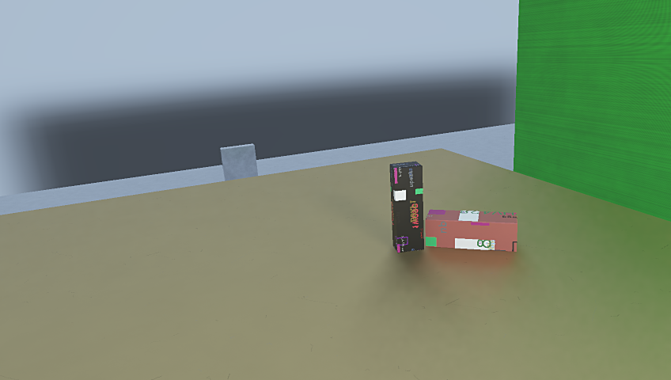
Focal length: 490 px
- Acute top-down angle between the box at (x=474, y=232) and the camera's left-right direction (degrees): 18 deg
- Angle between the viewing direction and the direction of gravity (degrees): 73 deg
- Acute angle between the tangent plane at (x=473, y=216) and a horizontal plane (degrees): 0 deg
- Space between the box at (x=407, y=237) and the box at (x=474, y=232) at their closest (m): 0.004 m
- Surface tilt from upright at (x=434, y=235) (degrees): 0 deg
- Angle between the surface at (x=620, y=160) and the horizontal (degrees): 90 deg
